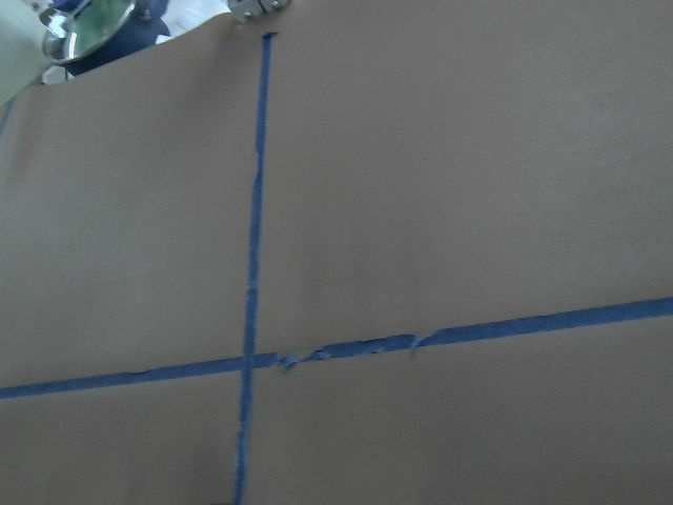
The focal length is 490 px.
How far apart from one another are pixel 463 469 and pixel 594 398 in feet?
0.27

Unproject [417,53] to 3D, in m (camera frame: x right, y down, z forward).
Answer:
(0.070, -0.173, 0.424)

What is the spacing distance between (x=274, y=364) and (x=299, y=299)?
5.0 cm

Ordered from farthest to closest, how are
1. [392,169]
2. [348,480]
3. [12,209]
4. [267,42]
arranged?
[12,209]
[267,42]
[392,169]
[348,480]

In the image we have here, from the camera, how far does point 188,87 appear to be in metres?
0.53

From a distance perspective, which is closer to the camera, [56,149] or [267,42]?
[267,42]

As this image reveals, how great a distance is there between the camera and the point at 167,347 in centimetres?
39.2

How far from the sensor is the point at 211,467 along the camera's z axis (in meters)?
0.33

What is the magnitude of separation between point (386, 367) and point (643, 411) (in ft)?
0.47

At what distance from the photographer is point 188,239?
0.43 m

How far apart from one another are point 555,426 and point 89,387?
0.35 metres

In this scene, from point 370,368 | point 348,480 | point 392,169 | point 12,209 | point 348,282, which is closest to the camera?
point 348,480

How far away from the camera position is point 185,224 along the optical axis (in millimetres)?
442

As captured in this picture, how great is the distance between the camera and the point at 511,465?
0.27m

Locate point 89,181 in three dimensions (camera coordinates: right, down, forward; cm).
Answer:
(-26.8, -7.5, 52.5)

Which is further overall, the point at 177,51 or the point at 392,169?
the point at 177,51

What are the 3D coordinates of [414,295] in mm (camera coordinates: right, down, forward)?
(53, 30, 332)

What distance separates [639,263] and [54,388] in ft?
1.50

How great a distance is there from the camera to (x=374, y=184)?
1.255 ft

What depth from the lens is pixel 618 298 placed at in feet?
0.93

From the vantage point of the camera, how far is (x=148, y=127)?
0.53 metres

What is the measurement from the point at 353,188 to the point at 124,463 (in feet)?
0.89

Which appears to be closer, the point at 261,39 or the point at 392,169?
the point at 392,169
